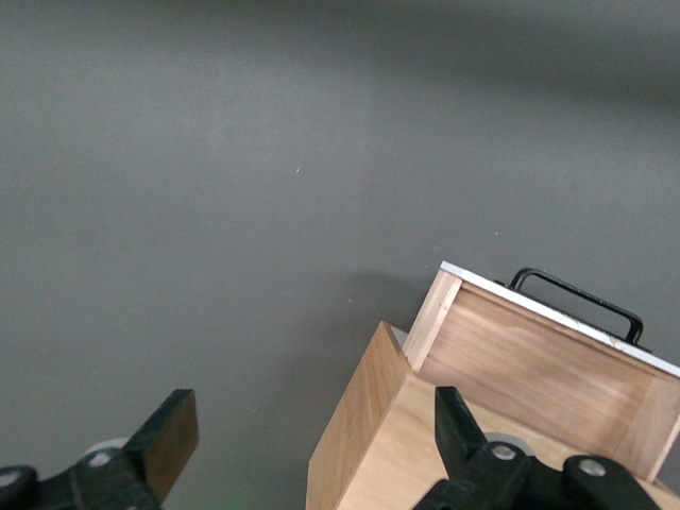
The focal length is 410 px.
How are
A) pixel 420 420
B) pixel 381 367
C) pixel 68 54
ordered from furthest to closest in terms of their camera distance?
pixel 68 54 → pixel 381 367 → pixel 420 420

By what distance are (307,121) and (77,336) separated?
470 millimetres

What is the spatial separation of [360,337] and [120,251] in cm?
37.7

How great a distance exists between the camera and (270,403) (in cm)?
64.1

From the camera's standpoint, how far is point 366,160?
0.591m

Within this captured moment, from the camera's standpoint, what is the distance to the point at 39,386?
625 mm

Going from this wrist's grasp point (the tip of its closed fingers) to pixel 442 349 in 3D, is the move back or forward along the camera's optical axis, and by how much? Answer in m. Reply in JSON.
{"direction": "forward", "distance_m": 0.347}

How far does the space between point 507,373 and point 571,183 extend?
30.0cm

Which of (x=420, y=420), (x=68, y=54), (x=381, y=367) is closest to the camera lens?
(x=420, y=420)

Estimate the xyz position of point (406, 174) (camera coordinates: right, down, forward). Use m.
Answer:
(0.091, -0.123, 0.595)

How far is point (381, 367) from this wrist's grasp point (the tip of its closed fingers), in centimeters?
35.9

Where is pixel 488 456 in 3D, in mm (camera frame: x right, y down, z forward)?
(37, 51, 105)

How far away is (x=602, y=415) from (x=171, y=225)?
0.645 meters

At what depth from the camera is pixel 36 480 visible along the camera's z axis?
0.103m

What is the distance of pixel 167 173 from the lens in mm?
585

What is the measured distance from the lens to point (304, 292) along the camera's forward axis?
616 millimetres

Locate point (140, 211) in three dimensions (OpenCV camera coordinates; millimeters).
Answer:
(-292, -69, 591)

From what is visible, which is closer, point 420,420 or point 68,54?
point 420,420

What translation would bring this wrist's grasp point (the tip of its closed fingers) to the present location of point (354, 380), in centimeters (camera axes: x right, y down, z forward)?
(2.7, 11.9, 45.1)

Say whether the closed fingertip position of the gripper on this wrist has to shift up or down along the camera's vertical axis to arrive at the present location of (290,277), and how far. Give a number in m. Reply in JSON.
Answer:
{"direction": "up", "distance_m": 0.035}

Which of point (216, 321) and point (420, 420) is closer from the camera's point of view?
point (420, 420)

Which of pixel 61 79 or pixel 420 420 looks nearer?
pixel 420 420

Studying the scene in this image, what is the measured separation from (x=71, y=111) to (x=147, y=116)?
104mm

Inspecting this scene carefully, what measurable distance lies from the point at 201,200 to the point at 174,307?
0.166m

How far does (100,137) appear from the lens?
1.885 ft

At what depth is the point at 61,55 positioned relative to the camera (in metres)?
0.557

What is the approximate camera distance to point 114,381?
628 mm
